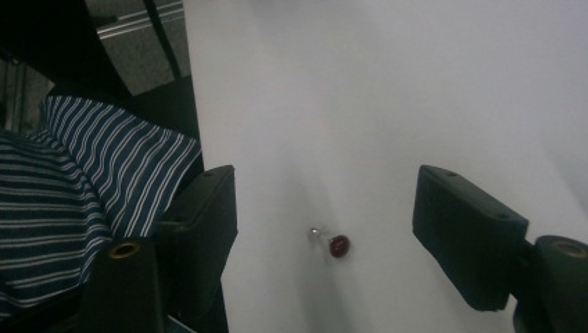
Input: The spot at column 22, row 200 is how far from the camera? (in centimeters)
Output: Approx. 18 cm.
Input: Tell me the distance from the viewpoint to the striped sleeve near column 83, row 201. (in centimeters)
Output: Approx. 21 cm.
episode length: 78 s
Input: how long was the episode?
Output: 78 s
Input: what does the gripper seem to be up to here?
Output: probably lining up to pick up a small item
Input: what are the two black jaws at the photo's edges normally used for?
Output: gripping objects
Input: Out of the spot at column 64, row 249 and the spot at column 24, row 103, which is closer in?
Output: The spot at column 64, row 249.
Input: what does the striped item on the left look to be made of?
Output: fabric
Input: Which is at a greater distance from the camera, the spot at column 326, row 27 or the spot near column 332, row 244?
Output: The spot at column 326, row 27.
